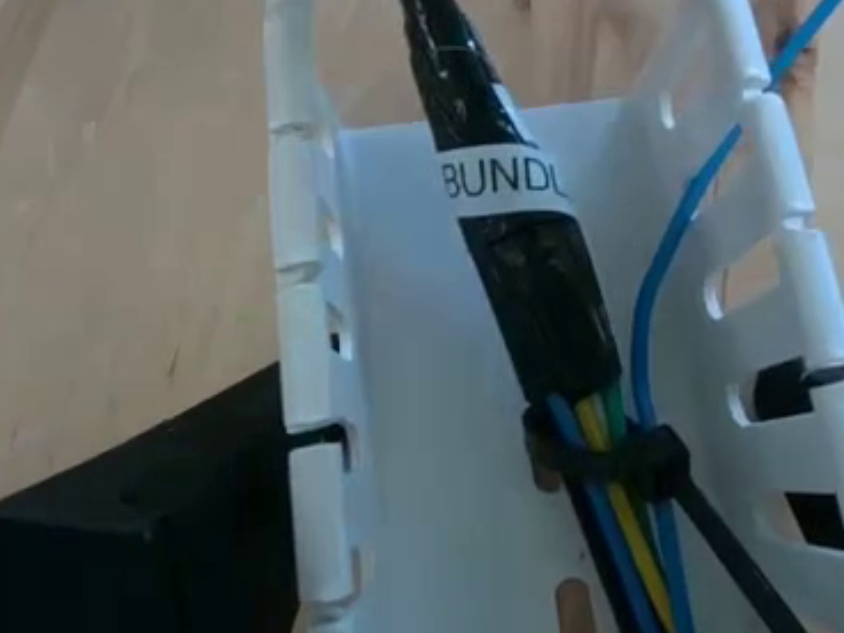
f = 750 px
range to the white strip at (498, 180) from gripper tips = 3.6 centimeters
